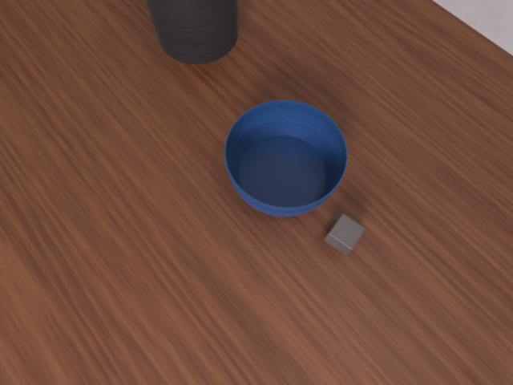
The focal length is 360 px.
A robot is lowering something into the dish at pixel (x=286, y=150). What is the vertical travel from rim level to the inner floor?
Around 0.05m.
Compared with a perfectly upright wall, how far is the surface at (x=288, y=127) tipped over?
Around 22 degrees.
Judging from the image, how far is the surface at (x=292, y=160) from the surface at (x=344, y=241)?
Around 0.11m.
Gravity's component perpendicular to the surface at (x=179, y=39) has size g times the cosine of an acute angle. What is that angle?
Around 89 degrees.
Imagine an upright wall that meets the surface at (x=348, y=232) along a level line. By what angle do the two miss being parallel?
Around 90 degrees.
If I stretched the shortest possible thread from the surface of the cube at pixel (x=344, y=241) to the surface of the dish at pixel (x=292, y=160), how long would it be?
Around 0.02m.
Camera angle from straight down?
Around 23 degrees.
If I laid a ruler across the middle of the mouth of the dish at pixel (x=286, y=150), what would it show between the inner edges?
Around 0.11m.
